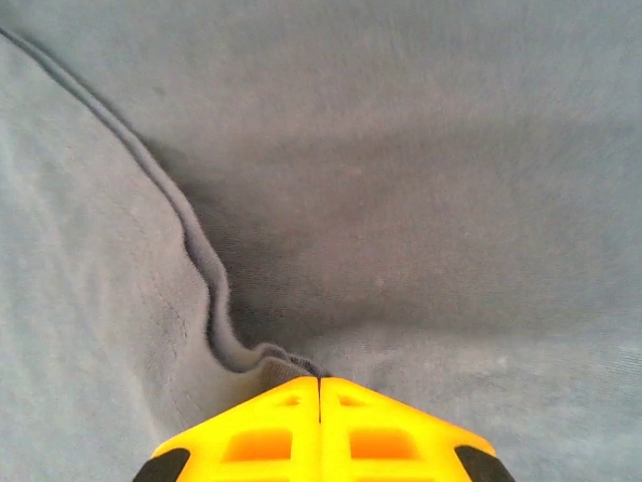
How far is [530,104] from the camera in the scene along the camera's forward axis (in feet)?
0.323

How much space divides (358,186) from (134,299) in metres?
0.078

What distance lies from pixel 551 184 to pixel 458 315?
0.130 feet

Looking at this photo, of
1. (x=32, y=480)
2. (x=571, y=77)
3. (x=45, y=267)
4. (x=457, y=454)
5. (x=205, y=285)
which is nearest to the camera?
(x=457, y=454)

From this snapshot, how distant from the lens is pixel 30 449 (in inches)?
6.52

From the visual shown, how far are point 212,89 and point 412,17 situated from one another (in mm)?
55

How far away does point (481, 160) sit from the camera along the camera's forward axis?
10.3cm

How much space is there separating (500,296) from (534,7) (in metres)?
0.068

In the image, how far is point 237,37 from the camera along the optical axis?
11.2cm

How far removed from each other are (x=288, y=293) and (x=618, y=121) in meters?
0.092

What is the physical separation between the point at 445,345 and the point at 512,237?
34 mm

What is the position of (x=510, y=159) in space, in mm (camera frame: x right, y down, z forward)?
(46, -20, 102)

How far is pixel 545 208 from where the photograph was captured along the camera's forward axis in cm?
10.2

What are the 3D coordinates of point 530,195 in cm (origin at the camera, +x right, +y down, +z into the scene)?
(5.0, -1.1, 10.2)

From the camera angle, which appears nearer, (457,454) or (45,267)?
(457,454)

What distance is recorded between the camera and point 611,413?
0.354 feet

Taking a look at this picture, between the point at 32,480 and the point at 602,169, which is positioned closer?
the point at 602,169

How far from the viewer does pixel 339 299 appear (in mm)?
120

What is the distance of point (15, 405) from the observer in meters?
0.163

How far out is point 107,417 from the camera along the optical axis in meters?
0.152

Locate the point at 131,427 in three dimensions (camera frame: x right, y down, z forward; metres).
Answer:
(-0.067, 0.066, 0.149)

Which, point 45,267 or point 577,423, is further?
point 45,267

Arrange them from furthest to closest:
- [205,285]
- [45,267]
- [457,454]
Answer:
[45,267]
[205,285]
[457,454]
